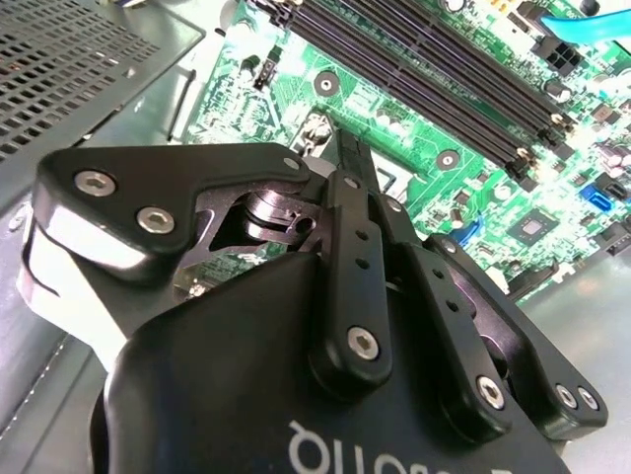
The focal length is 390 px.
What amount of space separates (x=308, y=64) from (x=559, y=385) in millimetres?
157

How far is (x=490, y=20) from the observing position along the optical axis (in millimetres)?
162

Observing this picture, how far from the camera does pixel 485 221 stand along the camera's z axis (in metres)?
0.232

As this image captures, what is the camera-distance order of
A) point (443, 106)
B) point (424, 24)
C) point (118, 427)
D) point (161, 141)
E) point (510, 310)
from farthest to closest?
point (161, 141), point (443, 106), point (424, 24), point (510, 310), point (118, 427)

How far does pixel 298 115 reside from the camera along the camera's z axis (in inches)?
7.73

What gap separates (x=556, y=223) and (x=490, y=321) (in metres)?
0.151

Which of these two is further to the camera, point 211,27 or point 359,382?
point 211,27

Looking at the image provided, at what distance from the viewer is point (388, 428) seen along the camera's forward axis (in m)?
0.067

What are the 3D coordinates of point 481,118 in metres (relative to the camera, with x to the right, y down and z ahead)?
(0.081, -0.056, 0.187)

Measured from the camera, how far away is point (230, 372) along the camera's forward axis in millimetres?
62

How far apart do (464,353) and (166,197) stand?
70 millimetres

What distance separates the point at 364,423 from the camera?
0.216 feet

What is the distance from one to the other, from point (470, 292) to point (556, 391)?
0.034 meters

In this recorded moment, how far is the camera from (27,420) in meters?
0.174

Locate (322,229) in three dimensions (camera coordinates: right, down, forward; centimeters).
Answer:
(0.3, -0.2, 10.7)

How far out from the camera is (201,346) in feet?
0.208

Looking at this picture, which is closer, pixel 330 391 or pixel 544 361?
pixel 330 391

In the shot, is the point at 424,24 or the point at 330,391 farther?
the point at 424,24

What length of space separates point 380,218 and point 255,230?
0.134 feet

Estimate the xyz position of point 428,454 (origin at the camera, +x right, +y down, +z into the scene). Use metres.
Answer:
(0.020, 0.037, 0.066)

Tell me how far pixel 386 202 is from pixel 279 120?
88mm

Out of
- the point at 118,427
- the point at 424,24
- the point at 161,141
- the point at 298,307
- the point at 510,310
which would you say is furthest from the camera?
the point at 161,141

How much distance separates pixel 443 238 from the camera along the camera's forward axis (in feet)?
0.441
